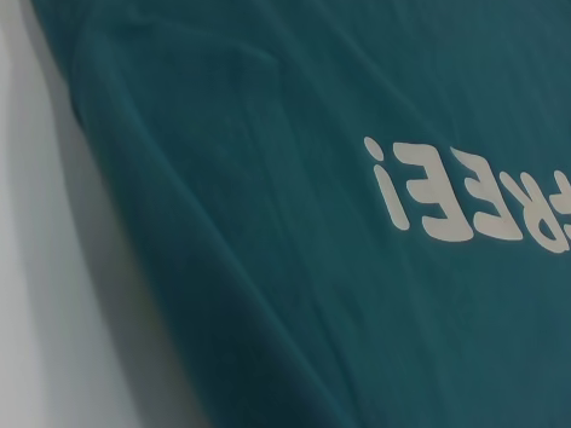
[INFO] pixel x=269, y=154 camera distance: 29.0 centimetres
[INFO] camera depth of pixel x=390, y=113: 36.3 centimetres
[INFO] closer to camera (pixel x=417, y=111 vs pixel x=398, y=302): pixel x=398, y=302
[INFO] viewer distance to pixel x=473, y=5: 48.9 centimetres
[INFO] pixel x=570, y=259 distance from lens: 39.4 centimetres
